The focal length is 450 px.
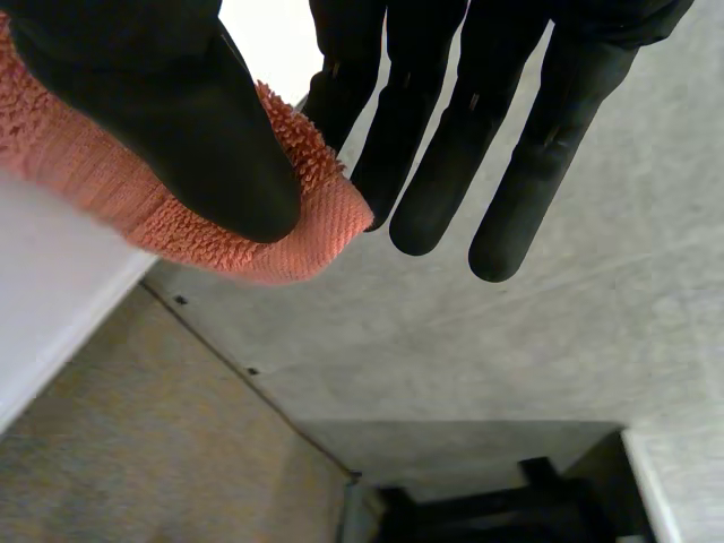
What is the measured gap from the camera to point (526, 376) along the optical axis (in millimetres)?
971

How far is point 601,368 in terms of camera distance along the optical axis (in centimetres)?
91.6

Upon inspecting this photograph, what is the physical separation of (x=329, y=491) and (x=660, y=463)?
0.869 metres

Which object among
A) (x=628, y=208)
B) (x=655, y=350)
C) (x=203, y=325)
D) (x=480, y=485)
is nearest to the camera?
(x=628, y=208)

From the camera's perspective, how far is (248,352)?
1100 mm

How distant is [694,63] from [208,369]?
1.030 meters

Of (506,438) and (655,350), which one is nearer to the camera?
(655,350)

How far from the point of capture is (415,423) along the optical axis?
115.3cm

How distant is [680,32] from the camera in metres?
0.554

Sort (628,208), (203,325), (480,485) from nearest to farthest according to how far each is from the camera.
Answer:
(628,208), (203,325), (480,485)

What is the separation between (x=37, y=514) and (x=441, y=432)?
2.809ft

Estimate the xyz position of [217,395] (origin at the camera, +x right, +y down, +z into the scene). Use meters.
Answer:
(-0.326, 0.297, 1.034)

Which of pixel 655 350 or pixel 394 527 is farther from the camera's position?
pixel 394 527

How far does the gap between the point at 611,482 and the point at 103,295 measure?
1312 mm

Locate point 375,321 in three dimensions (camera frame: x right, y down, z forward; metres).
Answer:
(0.036, 0.115, 0.956)

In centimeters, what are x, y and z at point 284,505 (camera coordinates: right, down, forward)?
(-18.9, 61.1, 114.1)

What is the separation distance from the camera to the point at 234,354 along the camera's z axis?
111.2cm

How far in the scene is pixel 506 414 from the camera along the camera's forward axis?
106.3cm

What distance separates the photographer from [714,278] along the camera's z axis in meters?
0.748

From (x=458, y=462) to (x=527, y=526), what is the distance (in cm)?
24.6

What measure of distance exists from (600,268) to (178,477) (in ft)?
2.984

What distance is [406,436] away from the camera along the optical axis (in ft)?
3.912

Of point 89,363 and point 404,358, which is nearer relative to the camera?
point 89,363
